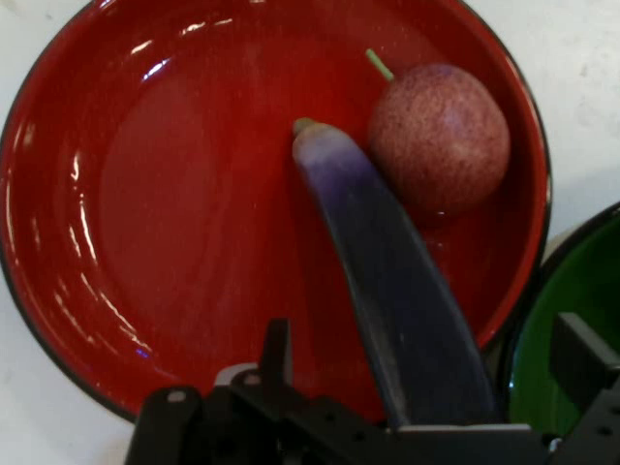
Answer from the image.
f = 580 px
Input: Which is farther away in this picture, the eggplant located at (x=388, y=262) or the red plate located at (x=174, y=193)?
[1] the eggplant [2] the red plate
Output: [2] the red plate
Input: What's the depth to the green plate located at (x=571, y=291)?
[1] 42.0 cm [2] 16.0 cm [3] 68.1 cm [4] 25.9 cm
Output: [4] 25.9 cm
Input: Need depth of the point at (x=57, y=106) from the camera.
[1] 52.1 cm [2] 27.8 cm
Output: [2] 27.8 cm
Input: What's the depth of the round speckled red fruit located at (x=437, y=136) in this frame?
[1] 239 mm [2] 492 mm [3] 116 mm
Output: [1] 239 mm
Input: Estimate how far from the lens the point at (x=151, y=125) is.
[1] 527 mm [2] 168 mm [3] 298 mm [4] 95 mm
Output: [3] 298 mm
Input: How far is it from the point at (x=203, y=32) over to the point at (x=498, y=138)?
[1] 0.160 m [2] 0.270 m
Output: [1] 0.160 m
